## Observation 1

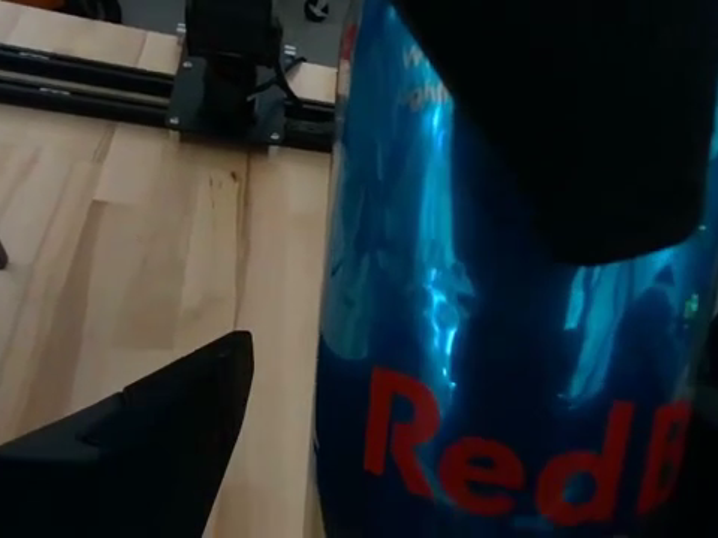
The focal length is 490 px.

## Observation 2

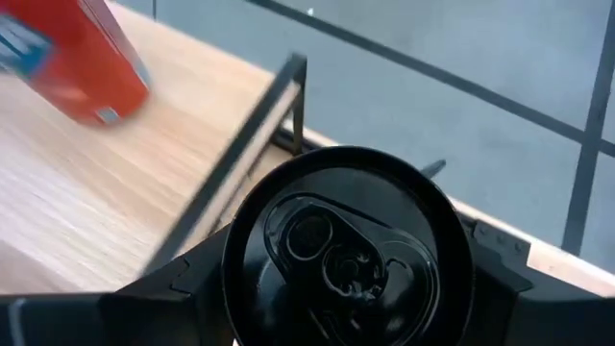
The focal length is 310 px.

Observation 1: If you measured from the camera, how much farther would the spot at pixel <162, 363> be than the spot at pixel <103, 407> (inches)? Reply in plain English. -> Relative to the camera, the spot at pixel <162, 363> is deeper than the spot at pixel <103, 407> by 12.3 in.
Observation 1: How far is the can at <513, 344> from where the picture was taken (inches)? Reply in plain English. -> The camera is separated from the can at <513, 344> by 2.0 in.
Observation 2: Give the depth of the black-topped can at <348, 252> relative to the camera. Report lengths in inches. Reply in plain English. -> Along the camera's viewing axis, the black-topped can at <348, 252> is 2.8 in out.
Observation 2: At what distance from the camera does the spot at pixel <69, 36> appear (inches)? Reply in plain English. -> The z-distance from the camera to the spot at pixel <69, 36> is 6.3 in.
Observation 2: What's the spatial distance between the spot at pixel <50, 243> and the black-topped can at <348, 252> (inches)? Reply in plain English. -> A straight line from the spot at pixel <50, 243> to the black-topped can at <348, 252> would be 8.4 in long.
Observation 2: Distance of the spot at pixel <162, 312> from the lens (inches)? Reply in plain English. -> The spot at pixel <162, 312> has a depth from the camera of 1.9 in.
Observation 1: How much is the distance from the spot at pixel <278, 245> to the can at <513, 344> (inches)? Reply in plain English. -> Straight-line distance, the spot at pixel <278, 245> to the can at <513, 344>: 17.5 in.
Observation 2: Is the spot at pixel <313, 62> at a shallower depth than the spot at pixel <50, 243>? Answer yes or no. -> no
